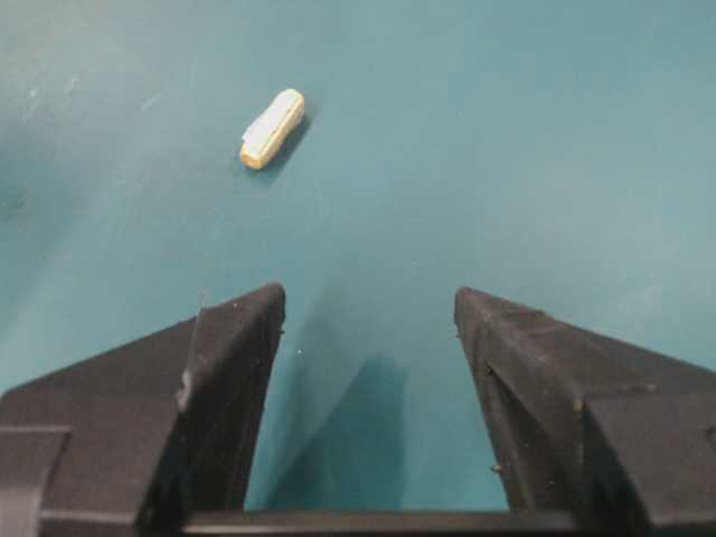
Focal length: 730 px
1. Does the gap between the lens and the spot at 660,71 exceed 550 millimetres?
no
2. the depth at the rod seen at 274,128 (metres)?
0.189 metres
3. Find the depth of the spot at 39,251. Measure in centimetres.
17.2 centimetres
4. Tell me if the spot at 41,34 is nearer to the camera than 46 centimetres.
yes
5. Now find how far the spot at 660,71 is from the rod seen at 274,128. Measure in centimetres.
12.9 centimetres
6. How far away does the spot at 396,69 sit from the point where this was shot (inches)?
8.3 inches
